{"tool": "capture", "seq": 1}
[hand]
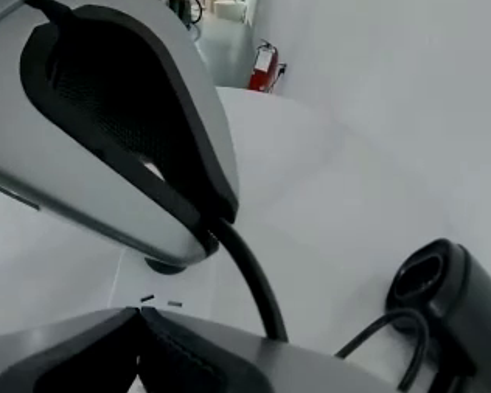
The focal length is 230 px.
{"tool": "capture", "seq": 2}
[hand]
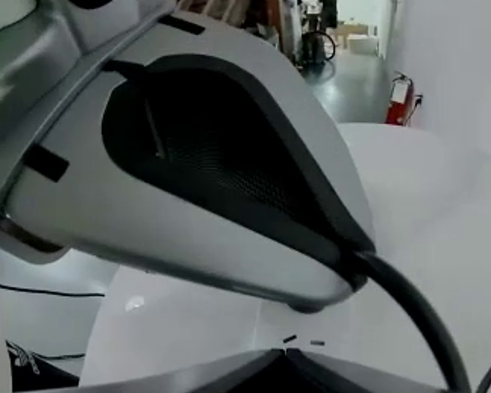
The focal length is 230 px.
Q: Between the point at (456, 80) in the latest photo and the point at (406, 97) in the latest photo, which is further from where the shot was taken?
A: The point at (406, 97) in the latest photo
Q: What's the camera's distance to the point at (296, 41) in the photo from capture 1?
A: 1318 millimeters
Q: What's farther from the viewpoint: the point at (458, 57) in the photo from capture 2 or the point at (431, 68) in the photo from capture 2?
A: The point at (431, 68) in the photo from capture 2
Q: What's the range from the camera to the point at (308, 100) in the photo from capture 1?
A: 1113 millimeters
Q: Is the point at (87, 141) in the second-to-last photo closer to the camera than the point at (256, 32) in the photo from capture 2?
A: Yes
